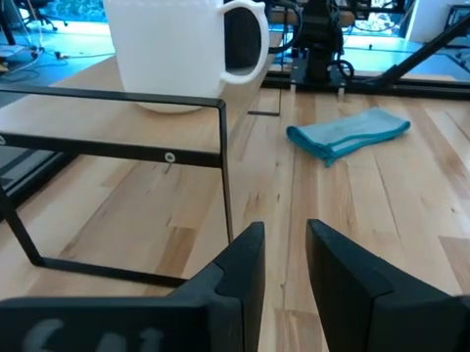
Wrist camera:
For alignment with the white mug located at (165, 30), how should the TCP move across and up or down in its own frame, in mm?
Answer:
left by 70; up by 77
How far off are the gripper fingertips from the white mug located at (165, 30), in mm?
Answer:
169
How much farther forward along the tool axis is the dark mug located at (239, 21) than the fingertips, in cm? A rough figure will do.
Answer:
19
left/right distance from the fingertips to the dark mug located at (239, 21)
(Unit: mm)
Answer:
left by 23
